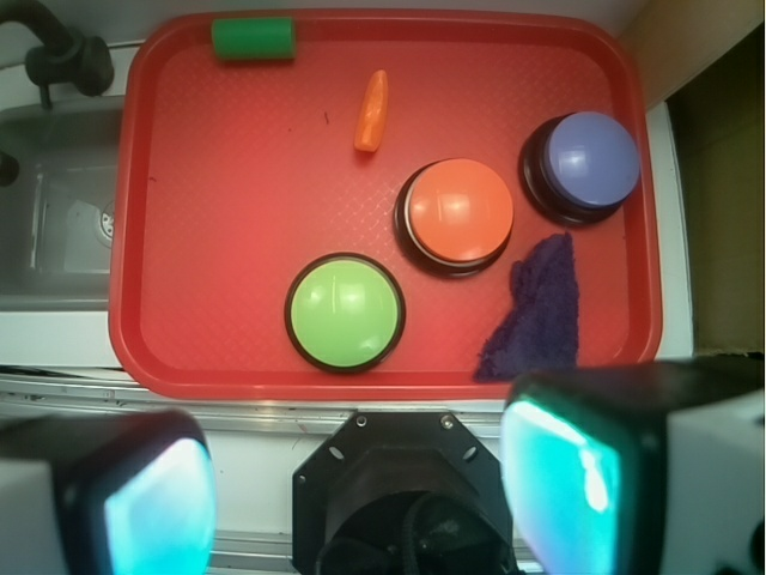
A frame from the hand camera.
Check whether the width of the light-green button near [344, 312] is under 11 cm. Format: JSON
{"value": true}
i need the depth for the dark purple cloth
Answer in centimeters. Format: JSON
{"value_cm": 27.4}
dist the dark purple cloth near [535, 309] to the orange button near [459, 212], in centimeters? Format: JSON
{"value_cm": 8.7}
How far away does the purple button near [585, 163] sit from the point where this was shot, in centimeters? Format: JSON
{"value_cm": 27.0}
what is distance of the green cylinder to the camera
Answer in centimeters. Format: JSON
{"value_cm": 28.7}
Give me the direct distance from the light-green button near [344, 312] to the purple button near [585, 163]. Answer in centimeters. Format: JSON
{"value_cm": 19.9}
